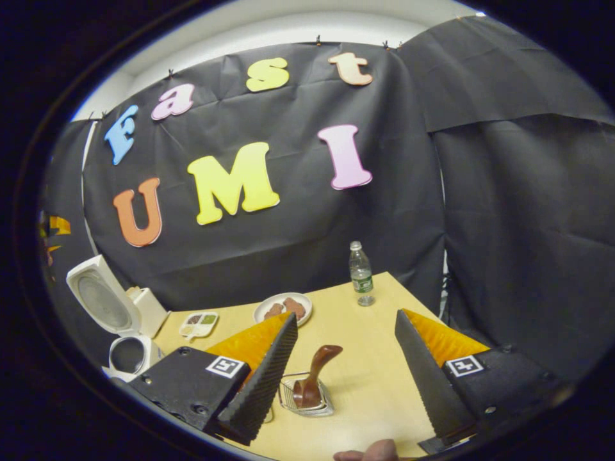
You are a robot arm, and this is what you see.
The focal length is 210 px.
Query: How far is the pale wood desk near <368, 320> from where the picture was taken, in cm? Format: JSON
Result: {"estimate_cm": 49.4}
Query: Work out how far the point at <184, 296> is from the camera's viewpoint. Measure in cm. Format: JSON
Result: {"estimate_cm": 78.6}
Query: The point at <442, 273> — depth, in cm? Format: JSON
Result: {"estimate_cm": 87.9}
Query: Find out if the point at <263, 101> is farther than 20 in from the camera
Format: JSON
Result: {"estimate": true}
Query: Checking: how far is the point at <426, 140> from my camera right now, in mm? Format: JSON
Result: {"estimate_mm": 762}
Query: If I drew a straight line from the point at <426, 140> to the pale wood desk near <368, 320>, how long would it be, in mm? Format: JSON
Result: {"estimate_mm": 902}
